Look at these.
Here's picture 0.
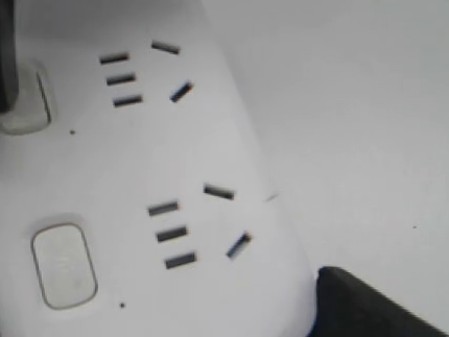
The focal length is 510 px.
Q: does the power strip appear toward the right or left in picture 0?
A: Left.
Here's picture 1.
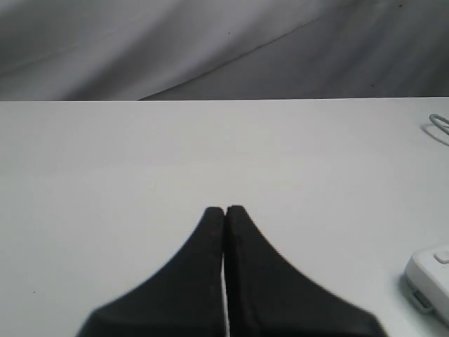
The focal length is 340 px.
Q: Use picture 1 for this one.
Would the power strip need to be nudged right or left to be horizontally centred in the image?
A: Left.
